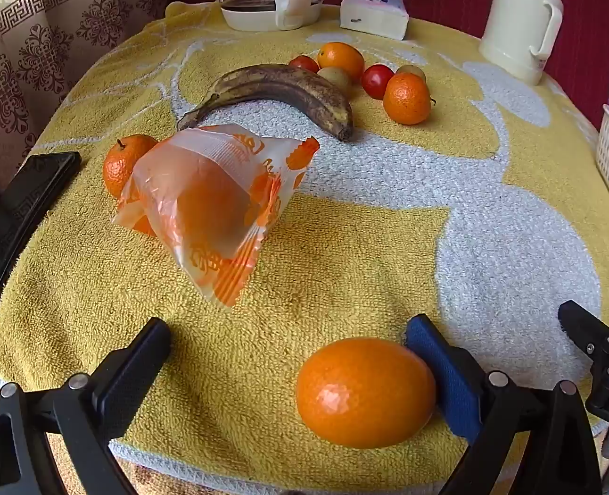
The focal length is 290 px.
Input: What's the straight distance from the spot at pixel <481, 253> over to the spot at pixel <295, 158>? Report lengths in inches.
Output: Close to 4.3 inches.
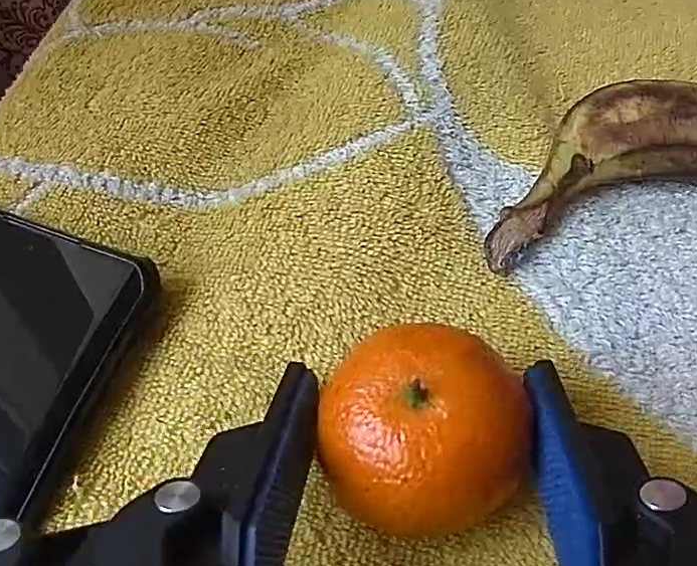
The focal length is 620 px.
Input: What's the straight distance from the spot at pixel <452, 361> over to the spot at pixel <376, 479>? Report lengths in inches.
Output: Close to 0.9 inches.
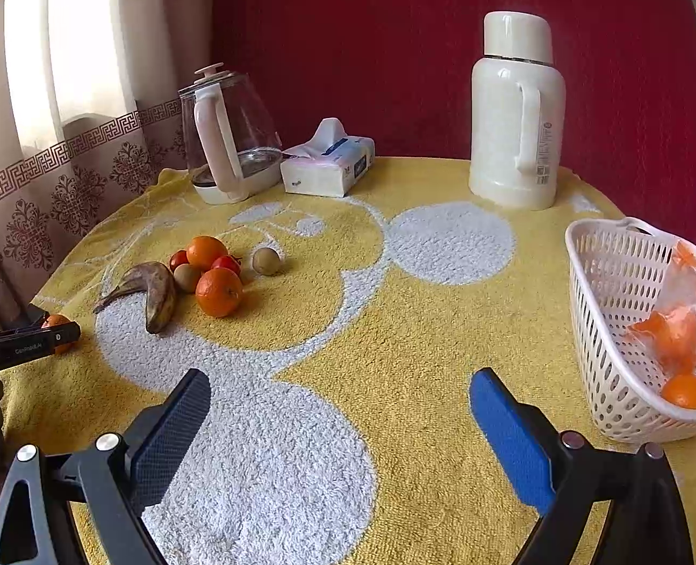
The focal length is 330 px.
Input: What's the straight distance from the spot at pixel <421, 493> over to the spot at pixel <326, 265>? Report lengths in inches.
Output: Close to 8.3 inches.
